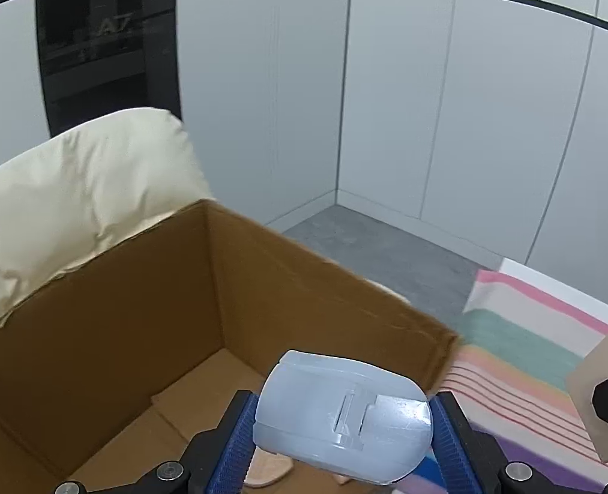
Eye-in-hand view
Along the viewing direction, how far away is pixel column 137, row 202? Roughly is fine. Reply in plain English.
It's about 18 in away.
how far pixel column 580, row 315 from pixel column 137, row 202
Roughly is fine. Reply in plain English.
27 in or so.
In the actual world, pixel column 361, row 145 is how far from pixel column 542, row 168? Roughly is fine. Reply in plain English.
Best guess: 29 in.
